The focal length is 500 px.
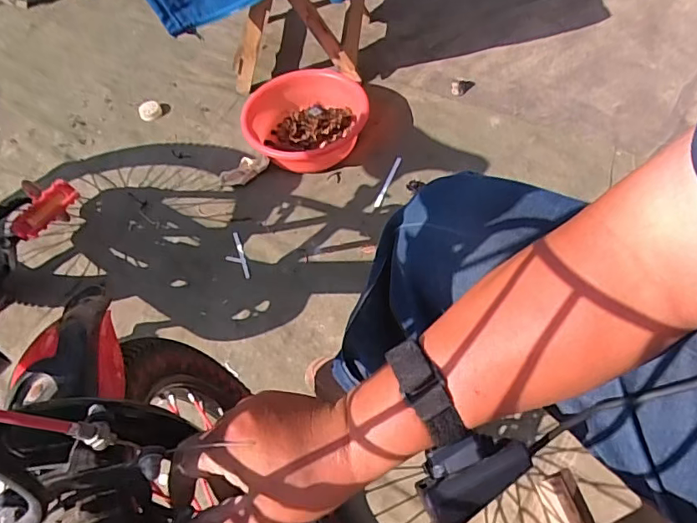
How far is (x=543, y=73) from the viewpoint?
1.127 m

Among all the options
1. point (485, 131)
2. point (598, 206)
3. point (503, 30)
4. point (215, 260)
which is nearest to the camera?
point (598, 206)

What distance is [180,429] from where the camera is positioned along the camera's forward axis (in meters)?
0.334

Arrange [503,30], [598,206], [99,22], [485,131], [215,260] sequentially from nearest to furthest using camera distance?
[598,206] → [215,260] → [485,131] → [503,30] → [99,22]

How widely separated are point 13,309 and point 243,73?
0.694 meters

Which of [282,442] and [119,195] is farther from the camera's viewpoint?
[119,195]

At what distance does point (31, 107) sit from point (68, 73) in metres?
0.135

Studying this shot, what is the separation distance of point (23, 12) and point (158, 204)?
0.905 meters

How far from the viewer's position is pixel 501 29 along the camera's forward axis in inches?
50.32

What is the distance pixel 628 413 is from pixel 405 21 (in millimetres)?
1268

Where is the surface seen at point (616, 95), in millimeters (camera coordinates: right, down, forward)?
(574, -355, 1074)

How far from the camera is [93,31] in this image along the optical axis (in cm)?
142.1

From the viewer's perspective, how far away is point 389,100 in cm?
116.5

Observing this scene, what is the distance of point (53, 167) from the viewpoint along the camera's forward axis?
1134mm

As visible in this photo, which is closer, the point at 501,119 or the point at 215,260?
the point at 215,260

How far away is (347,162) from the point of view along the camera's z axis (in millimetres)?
1071

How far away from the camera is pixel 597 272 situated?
27.4 centimetres

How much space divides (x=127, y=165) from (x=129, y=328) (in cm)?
42.5

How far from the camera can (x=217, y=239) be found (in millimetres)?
1006

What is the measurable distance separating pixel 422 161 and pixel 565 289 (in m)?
0.815

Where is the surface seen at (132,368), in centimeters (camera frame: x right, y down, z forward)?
(-17.8, 8.8, 41.3)

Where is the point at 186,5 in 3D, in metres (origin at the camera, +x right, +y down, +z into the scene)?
(-0.296, -0.469, 0.917)

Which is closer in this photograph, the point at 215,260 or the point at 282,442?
the point at 282,442
